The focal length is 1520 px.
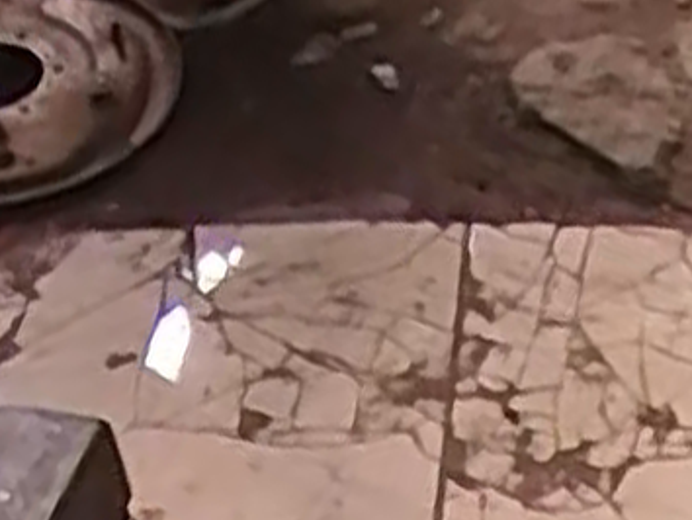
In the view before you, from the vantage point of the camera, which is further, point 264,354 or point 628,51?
point 628,51

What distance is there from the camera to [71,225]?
3.688ft

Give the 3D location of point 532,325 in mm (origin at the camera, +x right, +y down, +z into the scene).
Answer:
(123, 43, 994)

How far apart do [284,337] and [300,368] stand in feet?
0.114

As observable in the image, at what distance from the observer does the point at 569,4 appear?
1.123 m

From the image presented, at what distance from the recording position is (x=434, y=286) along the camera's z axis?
1.011 m

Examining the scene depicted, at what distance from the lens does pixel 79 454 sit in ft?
2.443

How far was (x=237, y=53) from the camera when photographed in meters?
1.225

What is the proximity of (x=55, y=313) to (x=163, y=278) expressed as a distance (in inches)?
2.98

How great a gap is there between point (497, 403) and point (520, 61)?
30.7 cm

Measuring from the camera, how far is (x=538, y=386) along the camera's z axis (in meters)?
0.967

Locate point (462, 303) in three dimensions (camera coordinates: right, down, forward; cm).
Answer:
(7.8, 2.9, 101.1)

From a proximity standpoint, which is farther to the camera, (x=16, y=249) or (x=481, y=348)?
(x=16, y=249)

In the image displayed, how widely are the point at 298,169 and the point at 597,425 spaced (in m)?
0.325

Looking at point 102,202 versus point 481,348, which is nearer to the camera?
point 481,348

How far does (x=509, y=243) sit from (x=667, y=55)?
0.631 ft

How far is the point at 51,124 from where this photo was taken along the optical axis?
1.153 meters

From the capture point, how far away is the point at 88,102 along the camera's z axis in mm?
1170

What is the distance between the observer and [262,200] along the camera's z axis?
1111mm

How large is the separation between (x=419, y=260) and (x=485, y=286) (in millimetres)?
48

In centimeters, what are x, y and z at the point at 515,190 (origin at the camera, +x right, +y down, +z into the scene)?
(12.6, -5.2, 112.5)
